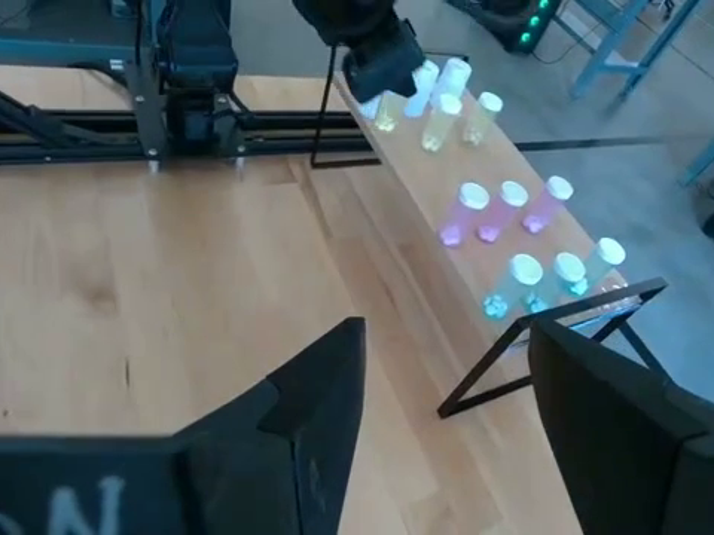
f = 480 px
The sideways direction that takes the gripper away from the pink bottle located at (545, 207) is left.
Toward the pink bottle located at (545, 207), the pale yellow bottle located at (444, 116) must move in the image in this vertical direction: down.
